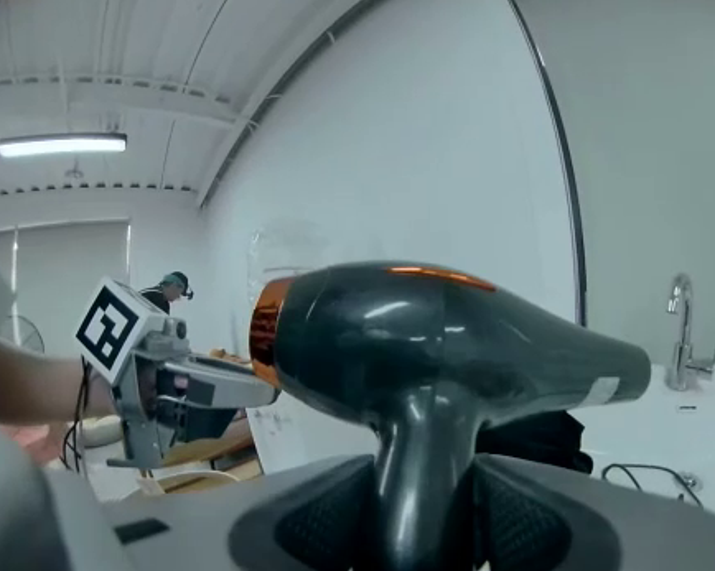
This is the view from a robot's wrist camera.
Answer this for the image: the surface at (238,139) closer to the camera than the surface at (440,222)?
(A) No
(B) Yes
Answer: A
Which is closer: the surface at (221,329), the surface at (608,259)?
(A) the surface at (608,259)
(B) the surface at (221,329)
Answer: A
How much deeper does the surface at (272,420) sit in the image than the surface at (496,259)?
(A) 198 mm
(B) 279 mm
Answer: A
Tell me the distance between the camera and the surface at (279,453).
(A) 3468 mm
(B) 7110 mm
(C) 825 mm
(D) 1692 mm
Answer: C
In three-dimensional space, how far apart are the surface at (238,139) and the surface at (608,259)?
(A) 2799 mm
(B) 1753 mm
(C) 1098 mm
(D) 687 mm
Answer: A
